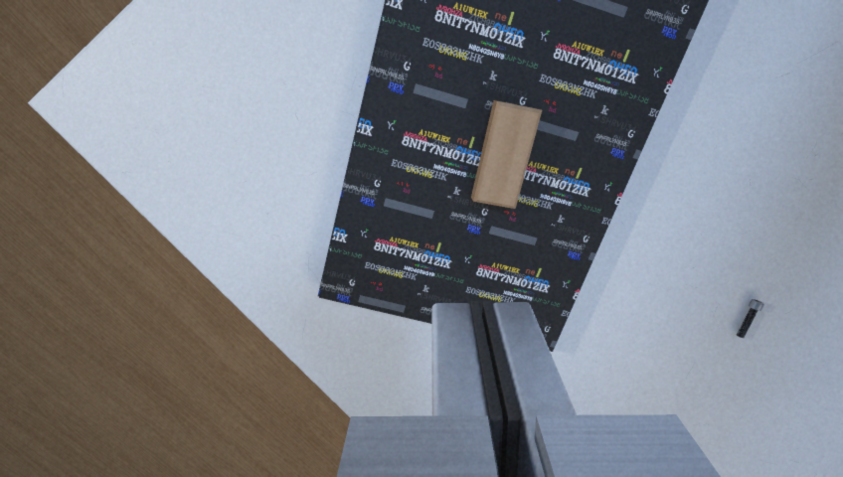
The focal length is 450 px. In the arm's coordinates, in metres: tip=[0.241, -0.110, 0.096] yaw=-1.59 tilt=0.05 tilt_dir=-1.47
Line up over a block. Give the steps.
Block: at (505, 154)
Spot straight below the gripper: (442, 206)
Gap right in the image ≈ 0.027 m
Gap up in the image ≈ 0.026 m
Image right, in the arm's axes = (cos(yaw), sin(yaw)) = (cos(-1.59), sin(-1.59)) = (-0.019, -1.000)
Image up, in the arm's axes = (-sin(yaw), cos(yaw)) = (1.000, -0.019)
Move = gap right × image right + gap up × image up = 0.027 × (-0.019, -1.000) + 0.026 × (1.000, -0.019) = (0.025, -0.027) m
New position = tip + move = (0.241, -0.110) + (0.025, -0.027) = (0.266, -0.137) m
Distance to move = √(0.025² + (-0.027)²) = 0.037 m
Already lined up (within 0.02 m)? 0.037 ≥ 0.02, so no
